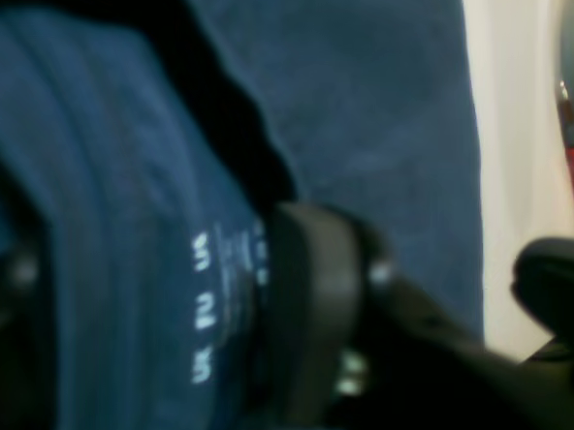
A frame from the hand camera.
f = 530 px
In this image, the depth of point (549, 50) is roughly 22in.
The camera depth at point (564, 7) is 24in.
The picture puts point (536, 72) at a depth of 21in.
